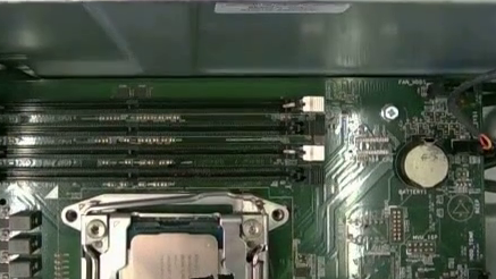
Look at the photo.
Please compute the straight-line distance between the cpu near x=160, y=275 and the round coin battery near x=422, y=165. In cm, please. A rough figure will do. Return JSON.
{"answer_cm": 13}

